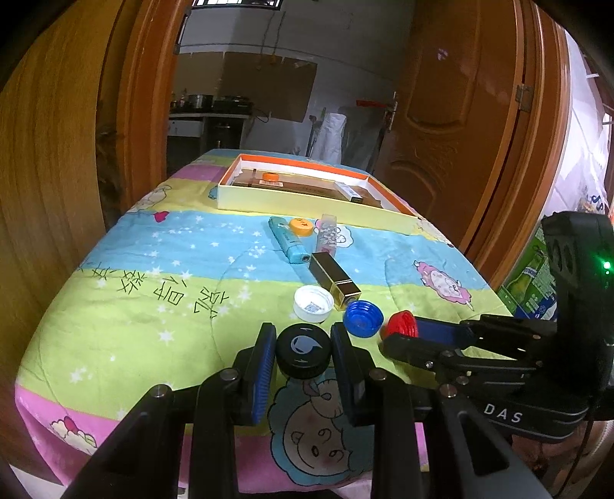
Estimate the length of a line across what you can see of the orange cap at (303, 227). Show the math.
Real size ≈ 2.8 cm
Opposite edges: (289, 227), (313, 227)
Size in the image = 313 − 289 = 24 px
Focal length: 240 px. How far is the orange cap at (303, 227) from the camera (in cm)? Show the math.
Distance from the camera = focal length × real size ÷ size in the image = 240 × 2.8 ÷ 24 = 28.0 cm
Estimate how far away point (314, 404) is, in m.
0.122
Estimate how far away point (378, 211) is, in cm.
32.3
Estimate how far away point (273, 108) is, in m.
1.860
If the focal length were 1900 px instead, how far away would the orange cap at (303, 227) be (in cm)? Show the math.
Distance from the camera = focal length × real size ÷ size in the image = 1900 × 2.8 ÷ 24 = 221.7 cm
